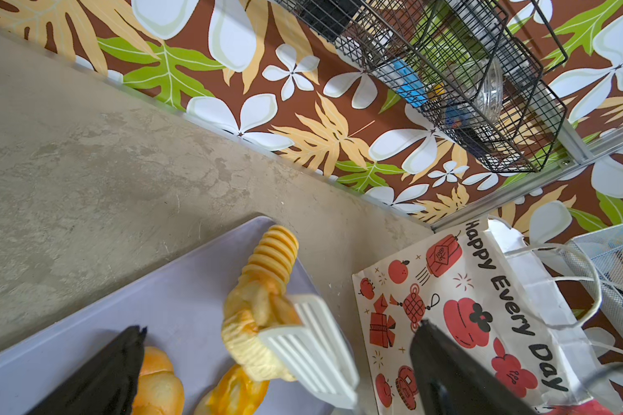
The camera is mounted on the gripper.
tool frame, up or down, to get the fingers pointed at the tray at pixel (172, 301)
down
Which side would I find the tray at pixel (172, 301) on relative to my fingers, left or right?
left
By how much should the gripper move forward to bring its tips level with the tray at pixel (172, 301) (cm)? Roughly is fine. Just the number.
17
